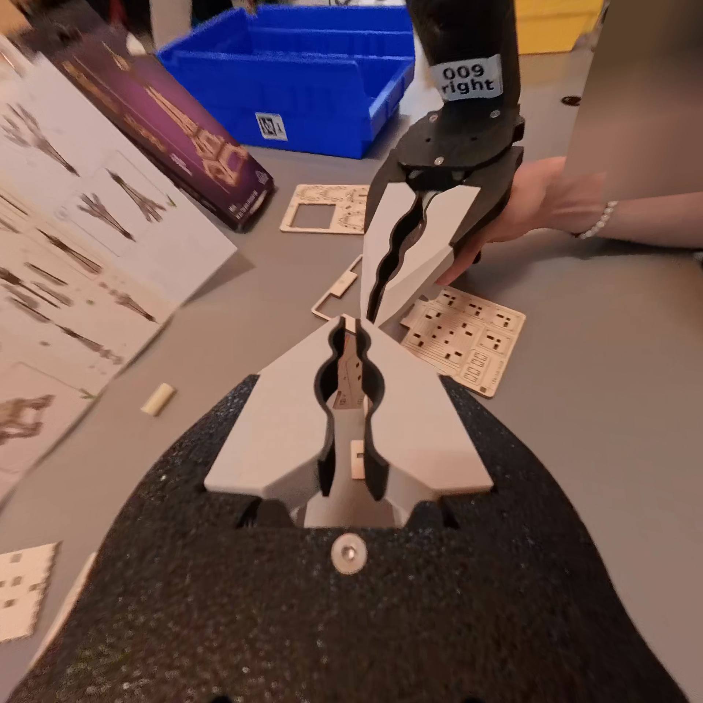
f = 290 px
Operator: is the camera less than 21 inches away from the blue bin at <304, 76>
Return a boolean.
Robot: true
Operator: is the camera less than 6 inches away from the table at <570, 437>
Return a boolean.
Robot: false
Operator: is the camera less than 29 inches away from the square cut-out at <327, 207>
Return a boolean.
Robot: true
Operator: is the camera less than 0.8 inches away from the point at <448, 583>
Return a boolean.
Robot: false
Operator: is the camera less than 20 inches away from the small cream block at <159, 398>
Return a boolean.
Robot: true
